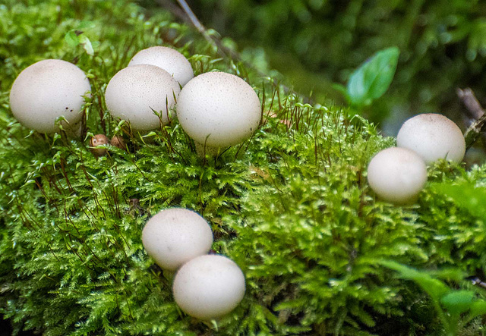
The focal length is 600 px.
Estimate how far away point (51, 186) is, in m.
0.22
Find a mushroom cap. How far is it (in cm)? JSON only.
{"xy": [219, 109], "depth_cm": 19.1}
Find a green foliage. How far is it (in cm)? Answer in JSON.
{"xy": [372, 77], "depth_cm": 23.1}
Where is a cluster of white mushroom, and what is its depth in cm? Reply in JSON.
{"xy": [142, 98], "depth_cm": 20.3}
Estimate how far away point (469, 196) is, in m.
0.17
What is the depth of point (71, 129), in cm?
22.4
